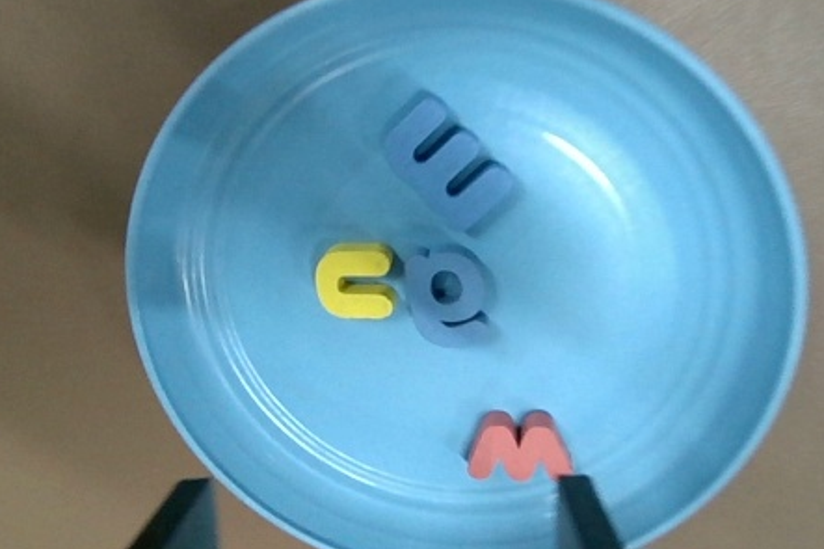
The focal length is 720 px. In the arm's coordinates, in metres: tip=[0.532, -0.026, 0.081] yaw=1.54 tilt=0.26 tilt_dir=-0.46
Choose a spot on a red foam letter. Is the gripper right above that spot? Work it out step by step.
Red foam letter: pixel (497, 445)
Going straight down, the gripper lands at: (423, 338)
Gap right in the picture: about 0.025 m
Gap up in the picture: about -0.039 m
Picture right, in the arm's axes = (cos(yaw), sin(yaw)) = (cos(1.54), sin(1.54)) = (0.031, 1.000)
Picture up, in the arm's axes = (-sin(yaw), cos(yaw)) = (-1.000, 0.031)
Move = gap right * picture right + gap up * picture up = 0.025 * (0.031, 1.000) + (-0.039) * (-1.000, 0.031) = (0.040, 0.024) m
Goal = tip + move = (0.532, -0.026) + (0.040, 0.024) = (0.572, -0.002) m
Distance to move = sqrt(0.040^2 + 0.024^2) = 0.047 m
Lined up (within 0.02 m)? 0.047 >= 0.02, so no
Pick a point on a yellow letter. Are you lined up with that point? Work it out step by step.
Yellow letter: pixel (345, 298)
Going straight down, the gripper lands at: (423, 338)
Gap right in the picture: about -0.023 m
Gap up in the picture: about 0.015 m
Picture right, in the arm's axes = (cos(yaw), sin(yaw)) = (cos(1.54), sin(1.54)) = (0.031, 1.000)
Picture up, in the arm's axes = (-sin(yaw), cos(yaw)) = (-1.000, 0.031)
Move = gap right * picture right + gap up * picture up = -0.023 * (0.031, 1.000) + 0.015 * (-1.000, 0.031) = (-0.016, -0.023) m
Goal = tip + move = (0.532, -0.026) + (-0.016, -0.023) = (0.516, -0.049) m
Distance to move = sqrt((-0.016)^2 + (-0.023)^2) = 0.028 m
Lined up (within 0.02 m)? 0.028 >= 0.02, so no
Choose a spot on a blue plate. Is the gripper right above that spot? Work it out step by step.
Blue plate: pixel (642, 255)
Going straight down, the gripper lands at: (423, 338)
Gap right in the picture: about 0.067 m
Gap up in the picture: about 0.030 m
Picture right, in the arm's axes = (cos(yaw), sin(yaw)) = (cos(1.54), sin(1.54)) = (0.031, 1.000)
Picture up, in the arm's axes = (-sin(yaw), cos(yaw)) = (-1.000, 0.031)
Move = gap right * picture right + gap up * picture up = 0.067 * (0.031, 1.000) + 0.030 * (-1.000, 0.031) = (-0.028, 0.068) m
Goal = tip + move = (0.532, -0.026) + (-0.028, 0.068) = (0.504, 0.042) m
Distance to move = sqrt((-0.028)^2 + 0.068^2) = 0.074 m
Lined up (within 0.02 m)? 0.074 >= 0.02, so no
